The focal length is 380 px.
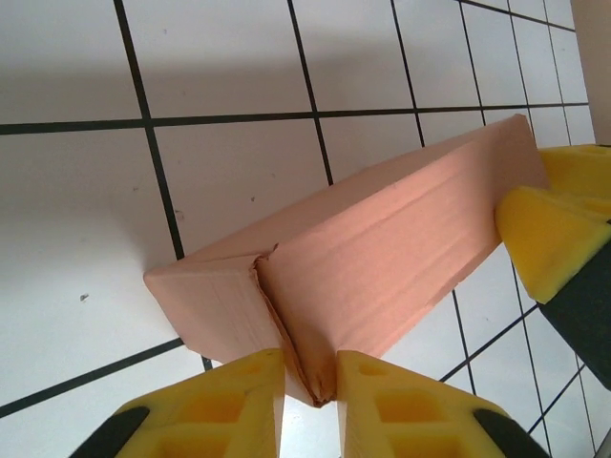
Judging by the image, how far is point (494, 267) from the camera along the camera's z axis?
1.092ft

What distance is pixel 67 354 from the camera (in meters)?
0.145

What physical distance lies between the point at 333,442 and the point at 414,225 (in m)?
0.159

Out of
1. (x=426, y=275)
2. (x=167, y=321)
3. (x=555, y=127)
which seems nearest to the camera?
(x=426, y=275)

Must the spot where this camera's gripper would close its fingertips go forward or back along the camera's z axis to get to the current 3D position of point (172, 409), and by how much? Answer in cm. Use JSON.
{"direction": "back", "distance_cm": 3.0}

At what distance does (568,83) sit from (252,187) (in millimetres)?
490

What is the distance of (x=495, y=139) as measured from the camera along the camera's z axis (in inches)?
5.76

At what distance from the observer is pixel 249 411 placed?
0.211ft

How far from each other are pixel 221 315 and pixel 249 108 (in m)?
0.129

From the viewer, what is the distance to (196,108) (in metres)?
0.185

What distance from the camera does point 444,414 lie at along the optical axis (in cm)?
6.3

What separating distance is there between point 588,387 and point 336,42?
469 mm

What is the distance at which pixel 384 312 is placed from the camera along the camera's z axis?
0.105 meters

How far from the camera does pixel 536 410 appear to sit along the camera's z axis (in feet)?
1.163

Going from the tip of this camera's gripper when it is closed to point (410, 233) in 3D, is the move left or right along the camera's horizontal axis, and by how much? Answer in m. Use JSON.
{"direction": "right", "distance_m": 0.030}

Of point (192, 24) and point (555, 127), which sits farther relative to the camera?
point (555, 127)

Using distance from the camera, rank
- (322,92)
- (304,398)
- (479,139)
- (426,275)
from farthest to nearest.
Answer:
(322,92), (479,139), (426,275), (304,398)

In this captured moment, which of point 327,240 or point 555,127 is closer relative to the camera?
point 327,240

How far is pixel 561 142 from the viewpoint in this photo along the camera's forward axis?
1.476 feet

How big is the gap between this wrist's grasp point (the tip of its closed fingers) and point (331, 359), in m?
0.006

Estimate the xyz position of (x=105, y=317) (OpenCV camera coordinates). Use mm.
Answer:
(-82, 35, 154)

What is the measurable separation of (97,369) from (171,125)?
11.1 cm

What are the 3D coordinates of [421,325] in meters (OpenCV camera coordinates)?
(0.084, 0.068, 0.269)

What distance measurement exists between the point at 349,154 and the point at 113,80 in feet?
0.456

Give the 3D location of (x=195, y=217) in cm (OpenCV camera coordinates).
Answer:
(-5.2, -0.7, 18.0)

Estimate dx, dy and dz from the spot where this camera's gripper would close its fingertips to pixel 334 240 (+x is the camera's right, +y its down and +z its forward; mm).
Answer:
(6, -32, 2)

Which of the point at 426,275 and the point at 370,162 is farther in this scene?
the point at 370,162
